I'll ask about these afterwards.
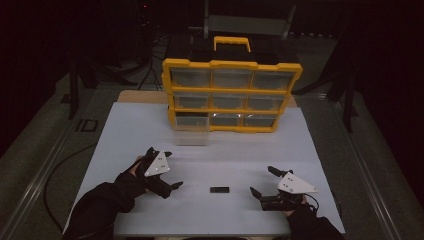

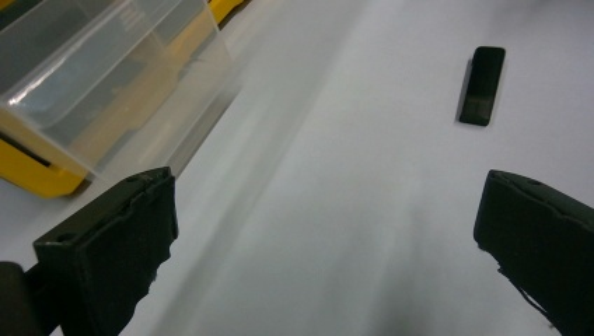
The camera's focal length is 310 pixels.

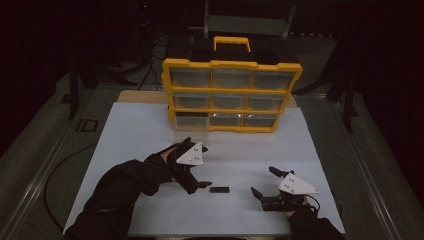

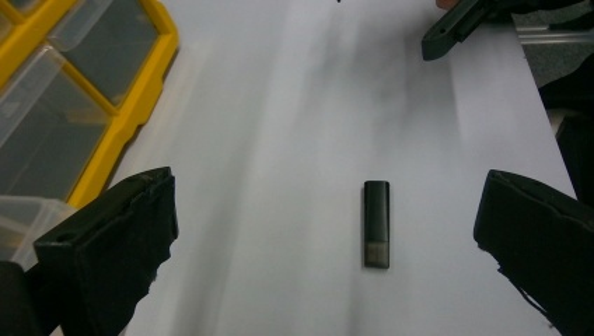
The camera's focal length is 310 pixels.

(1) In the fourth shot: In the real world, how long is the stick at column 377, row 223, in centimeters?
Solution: ~6.0 cm
